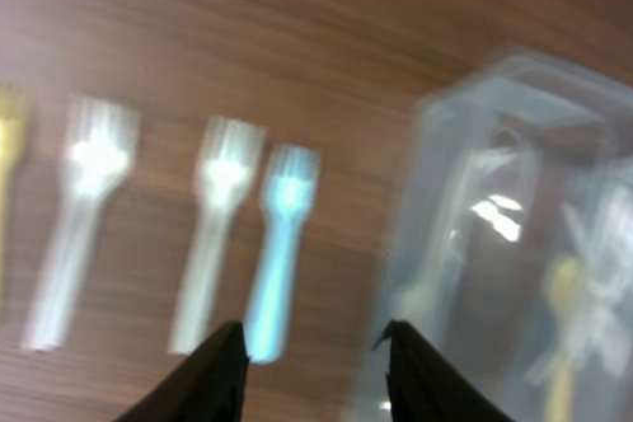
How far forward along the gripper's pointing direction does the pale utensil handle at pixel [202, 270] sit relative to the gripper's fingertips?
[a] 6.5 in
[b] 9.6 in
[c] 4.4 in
[a] 6.5 in
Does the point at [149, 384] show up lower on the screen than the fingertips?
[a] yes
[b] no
[a] yes
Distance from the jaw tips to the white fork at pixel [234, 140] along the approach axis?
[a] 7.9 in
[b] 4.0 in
[a] 7.9 in
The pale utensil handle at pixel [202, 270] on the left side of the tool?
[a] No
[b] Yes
[b] Yes
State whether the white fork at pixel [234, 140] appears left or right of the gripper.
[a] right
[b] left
[b] left
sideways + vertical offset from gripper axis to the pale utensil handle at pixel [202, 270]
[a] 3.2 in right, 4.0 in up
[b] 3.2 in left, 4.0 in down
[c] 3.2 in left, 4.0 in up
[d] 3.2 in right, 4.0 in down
[b] 3.2 in left, 4.0 in down
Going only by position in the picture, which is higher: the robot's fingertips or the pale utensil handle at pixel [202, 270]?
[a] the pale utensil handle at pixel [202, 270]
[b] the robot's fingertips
[a] the pale utensil handle at pixel [202, 270]
